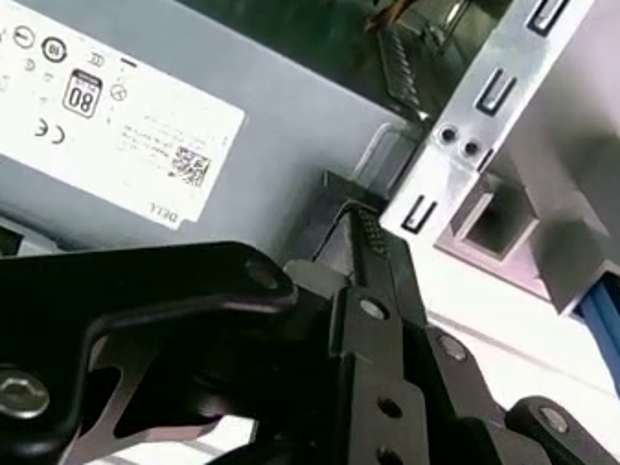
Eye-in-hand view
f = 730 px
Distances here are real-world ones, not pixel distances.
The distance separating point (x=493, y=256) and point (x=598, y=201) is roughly 56 millimeters.
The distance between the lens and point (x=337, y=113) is 202 millimeters.
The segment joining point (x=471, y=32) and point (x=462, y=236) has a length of 104 millimeters.
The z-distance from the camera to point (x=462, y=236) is 341 millimeters.
